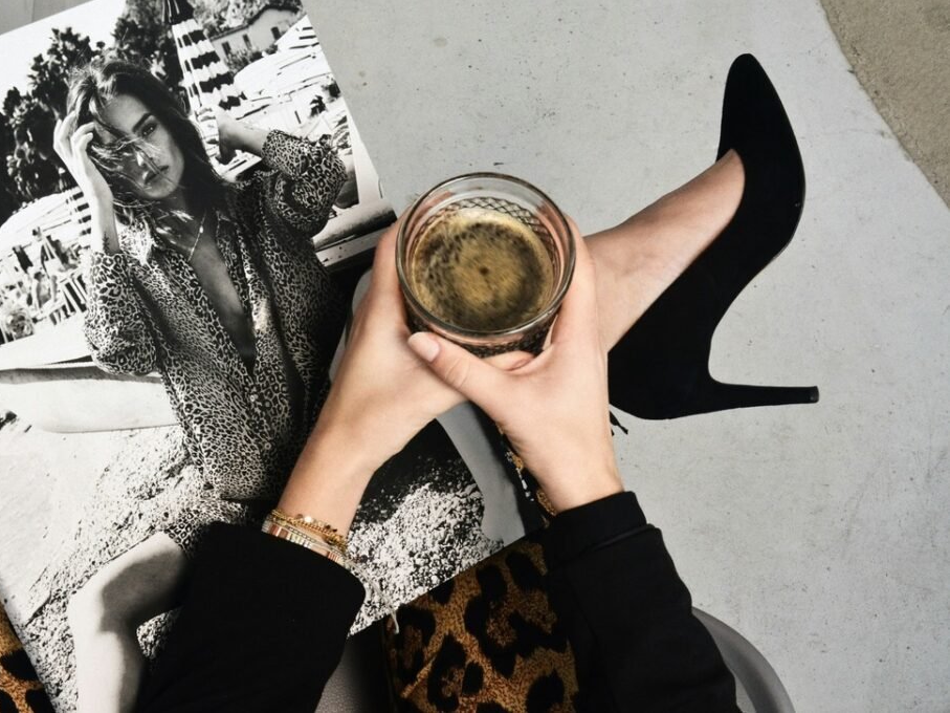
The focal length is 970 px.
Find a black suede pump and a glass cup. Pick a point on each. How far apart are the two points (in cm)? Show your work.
Black suede pump: at (717, 271), depth ≈ 61.0 cm
Glass cup: at (484, 263), depth ≈ 44.6 cm
Gap in the image plane ≈ 17.2 cm
Depth gap = 61.0 - 44.6 = 16.4 cm
Total distance = √(gap in the image plane² + depth gap²) = √(17.2² + 16.4²) = 23.8 cm
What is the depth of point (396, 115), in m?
0.805
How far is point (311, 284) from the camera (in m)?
0.490
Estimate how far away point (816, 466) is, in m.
0.763
